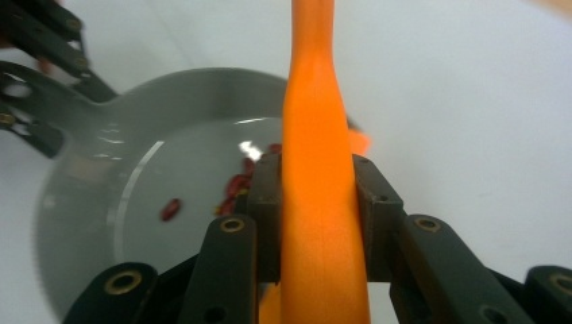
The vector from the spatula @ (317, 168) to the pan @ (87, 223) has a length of 148 mm.
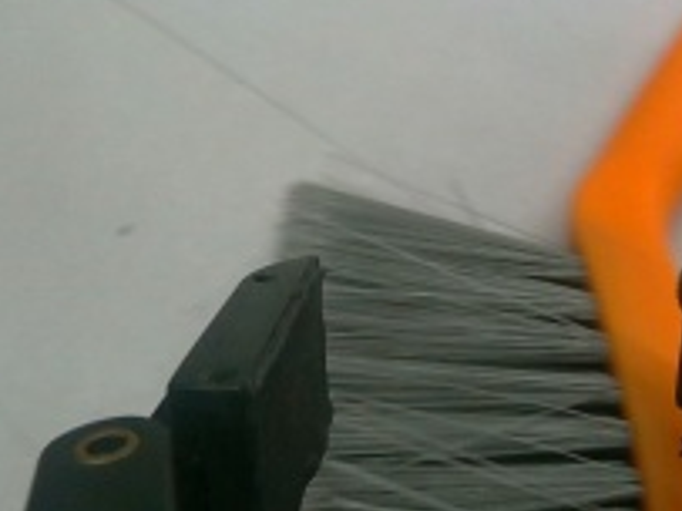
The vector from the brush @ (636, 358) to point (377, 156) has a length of 80 mm.
